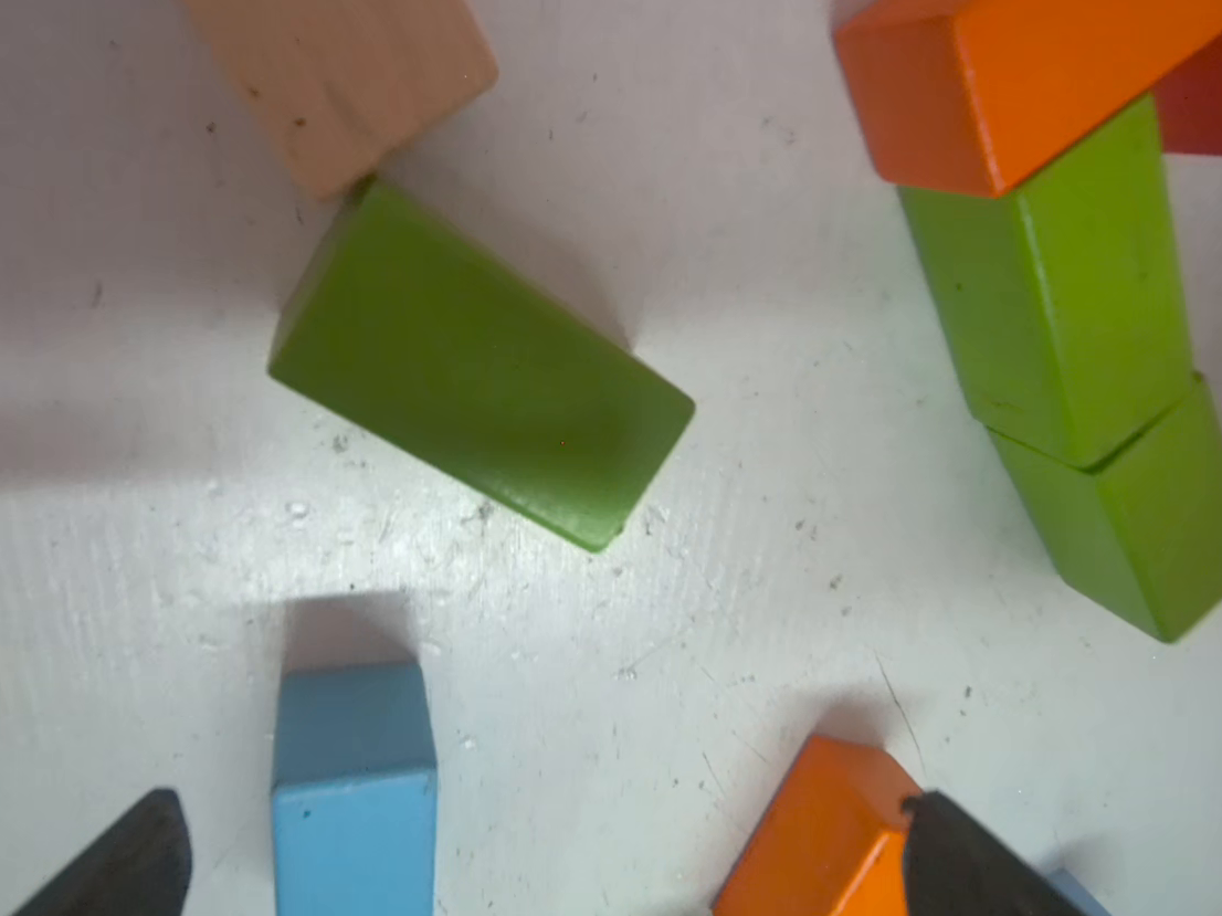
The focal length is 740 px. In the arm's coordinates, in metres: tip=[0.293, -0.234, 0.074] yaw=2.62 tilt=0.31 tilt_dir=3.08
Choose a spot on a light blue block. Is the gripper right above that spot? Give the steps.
Light blue block: at (356, 767)
Going straight down, the gripper lands at: (450, 579)
Error right in the image ≈ -0.021 m
Error up in the image ≈ -0.018 m
Image right, in the arm's axes = (cos(yaw), sin(yaw)) = (cos(2.62), sin(2.62)) = (-0.867, 0.498)
Image up, in the arm's axes = (-sin(yaw), cos(yaw)) = (-0.498, -0.867)
Move = error right × image right + error up × image up = -0.021 × (-0.867, 0.498) + (-0.018) × (-0.498, -0.867) = (0.027, 0.005) m
New position = tip + move = (0.293, -0.234) + (0.027, 0.005) = (0.320, -0.229) m
Distance to move = √(0.027² + 0.005²) = 0.027 m
Lined up (within 0.02 m)? 0.027 ≥ 0.02, so no
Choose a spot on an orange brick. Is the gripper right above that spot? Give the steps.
Orange brick: at (812, 896)
Going straight down, the gripper lands at: (450, 579)
Error right in the image ≈ 0.082 m
Error up in the image ≈ -0.084 m
Image right, in the arm's axes = (cos(yaw), sin(yaw)) = (cos(2.62), sin(2.62)) = (-0.867, 0.498)
Image up, in the arm's axes = (-sin(yaw), cos(yaw)) = (-0.498, -0.867)
Move = error right × image right + error up × image up = 0.082 × (-0.867, 0.498) + (-0.084) × (-0.498, -0.867) = (-0.029, 0.114) m
New position = tip + move = (0.293, -0.234) + (-0.029, 0.114) = (0.264, -0.120) m
Distance to move = √((-0.029)² + 0.114²) = 0.118 m
Lined up (within 0.02 m)? 0.118 ≥ 0.02, so no
